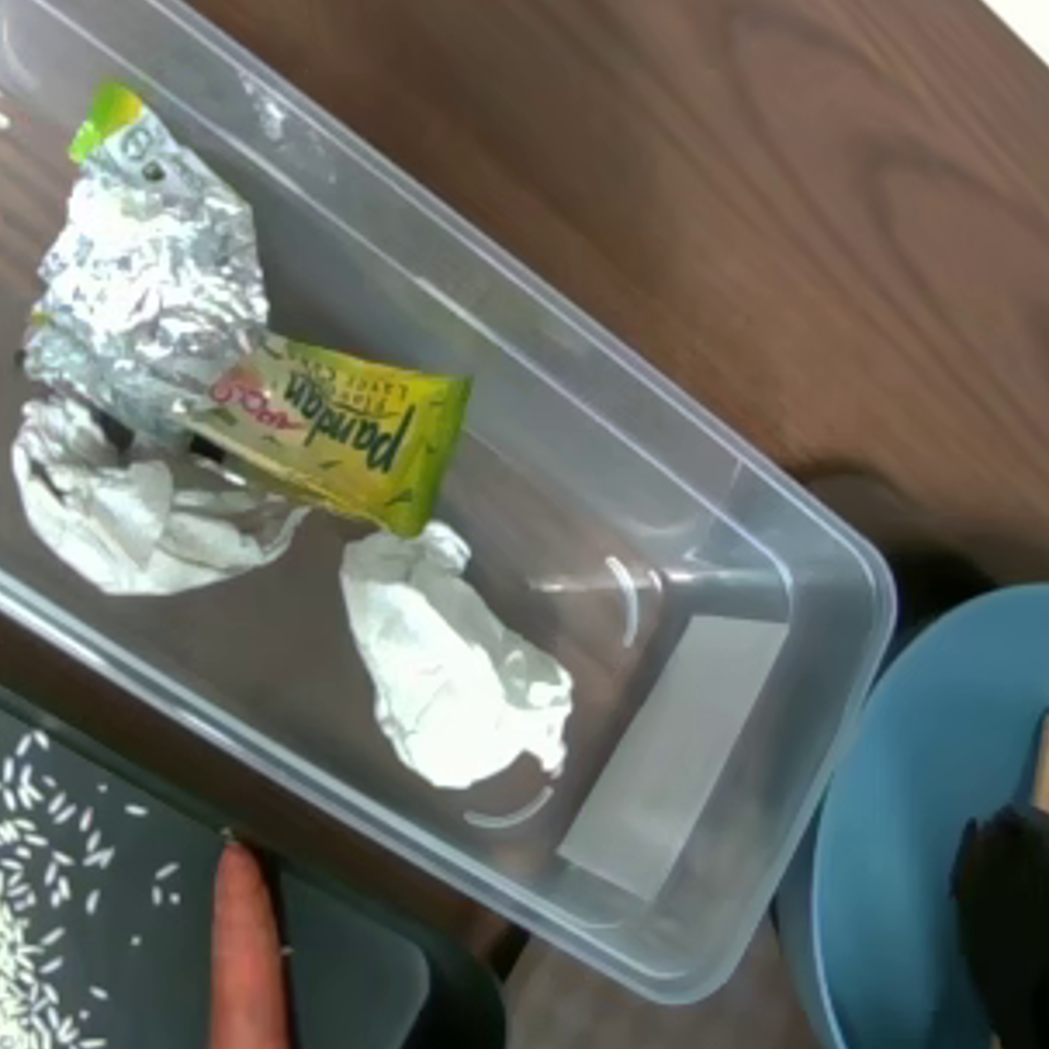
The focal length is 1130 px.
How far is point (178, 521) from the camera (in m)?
0.301
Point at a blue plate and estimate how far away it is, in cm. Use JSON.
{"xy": [1036, 649], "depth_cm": 41.6}
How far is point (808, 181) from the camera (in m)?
0.435
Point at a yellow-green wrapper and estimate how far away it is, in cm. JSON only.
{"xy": [344, 424], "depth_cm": 32.2}
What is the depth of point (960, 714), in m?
0.427
